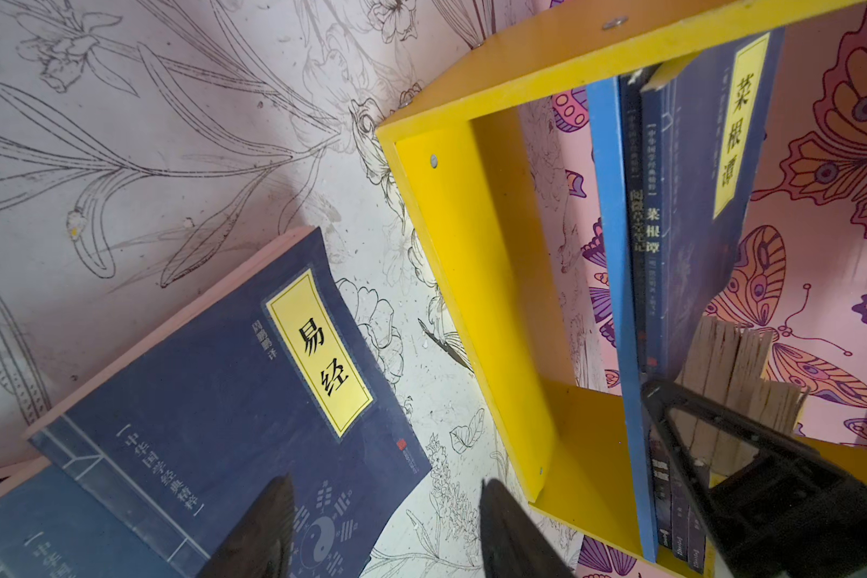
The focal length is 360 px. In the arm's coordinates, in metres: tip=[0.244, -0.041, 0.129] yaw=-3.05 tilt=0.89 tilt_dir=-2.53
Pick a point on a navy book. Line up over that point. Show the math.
Navy book: at (709, 91)
Going straight down, the gripper lands at: (222, 409)
Error right in the picture ≈ 0.174 m
Error up in the picture ≈ 0.136 m
Picture right, in the arm's axes = (cos(yaw), sin(yaw)) = (cos(-3.05), sin(-3.05)) = (-0.996, -0.091)
Picture up, in the arm's axes = (-sin(yaw), cos(yaw)) = (0.091, -0.996)
Move = error right * picture right + error up * picture up = 0.174 * (-0.996, -0.091) + 0.136 * (0.091, -0.996) = (-0.161, -0.151) m
Goal = tip + move = (0.244, -0.041) + (-0.161, -0.151) = (0.083, -0.192) m
Length of the move = sqrt((-0.161)^2 + (-0.151)^2) = 0.221 m
Lined up before moving (within 0.02 m)? 0.221 >= 0.02, so no
